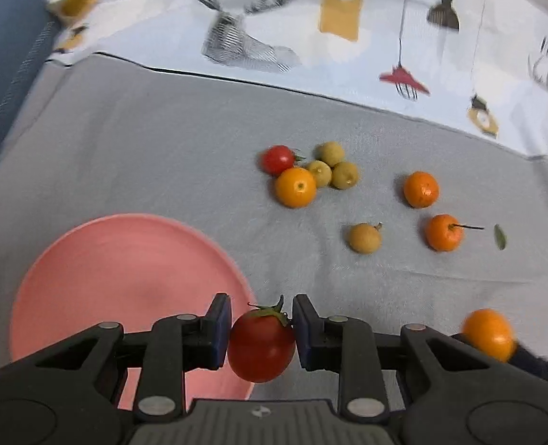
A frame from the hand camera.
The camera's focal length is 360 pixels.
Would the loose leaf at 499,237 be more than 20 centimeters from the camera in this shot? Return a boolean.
true
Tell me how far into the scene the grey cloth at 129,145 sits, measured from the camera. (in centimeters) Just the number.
32.7
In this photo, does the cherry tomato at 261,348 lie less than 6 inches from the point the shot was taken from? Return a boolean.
true
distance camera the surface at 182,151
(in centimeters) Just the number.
33.8
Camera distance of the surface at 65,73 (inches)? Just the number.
13.5
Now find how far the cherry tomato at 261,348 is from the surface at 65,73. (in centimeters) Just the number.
39.5
